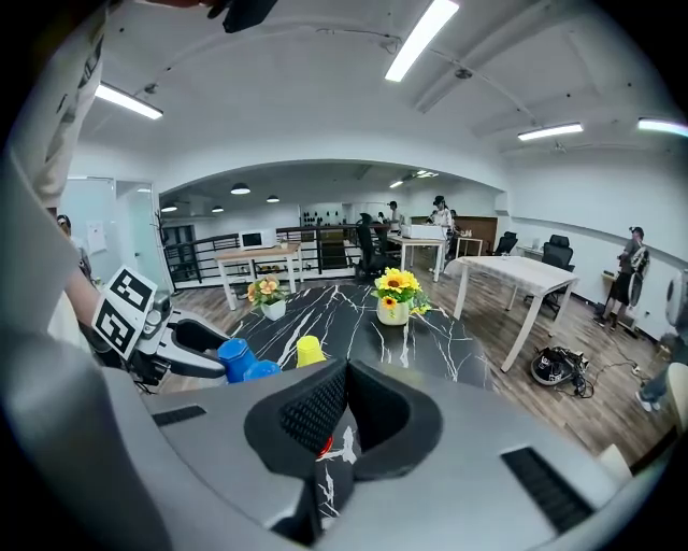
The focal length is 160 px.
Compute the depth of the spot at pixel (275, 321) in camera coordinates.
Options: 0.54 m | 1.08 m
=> 0.54 m
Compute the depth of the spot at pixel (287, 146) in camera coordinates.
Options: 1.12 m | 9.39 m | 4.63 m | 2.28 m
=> 2.28 m
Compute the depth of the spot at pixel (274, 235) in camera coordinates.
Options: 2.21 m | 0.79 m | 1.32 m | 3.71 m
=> 2.21 m
